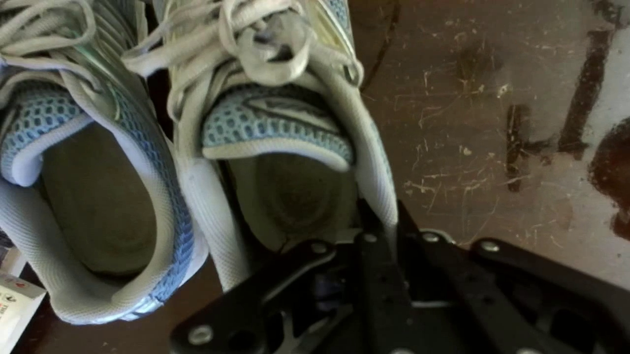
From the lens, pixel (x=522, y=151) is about 31 cm away.
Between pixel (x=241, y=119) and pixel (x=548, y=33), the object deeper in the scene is pixel (x=548, y=33).
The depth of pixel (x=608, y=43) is 31 cm.
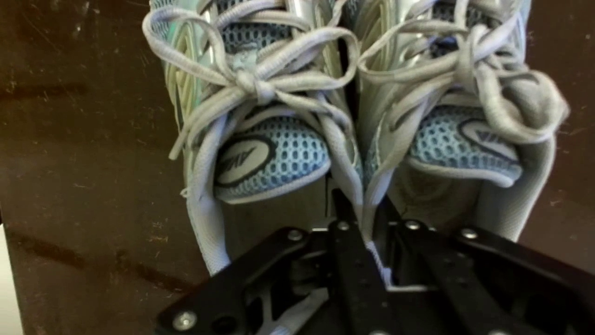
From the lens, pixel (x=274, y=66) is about 13 cm away.
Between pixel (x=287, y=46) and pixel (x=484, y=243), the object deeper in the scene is pixel (x=287, y=46).
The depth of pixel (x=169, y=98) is 23 cm.
